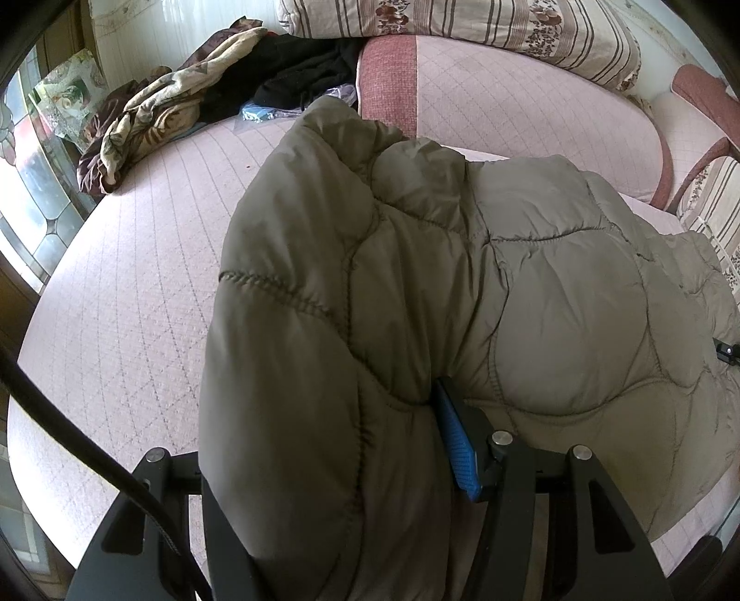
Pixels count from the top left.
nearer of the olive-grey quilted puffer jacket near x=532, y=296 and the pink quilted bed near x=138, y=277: The olive-grey quilted puffer jacket
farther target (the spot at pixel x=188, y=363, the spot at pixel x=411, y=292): The spot at pixel x=188, y=363
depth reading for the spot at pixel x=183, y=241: 277 mm
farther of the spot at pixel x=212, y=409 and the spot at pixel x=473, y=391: The spot at pixel x=473, y=391
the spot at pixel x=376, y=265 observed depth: 112 mm
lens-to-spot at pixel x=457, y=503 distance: 88 mm
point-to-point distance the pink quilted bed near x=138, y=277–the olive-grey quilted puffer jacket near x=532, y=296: 372 mm
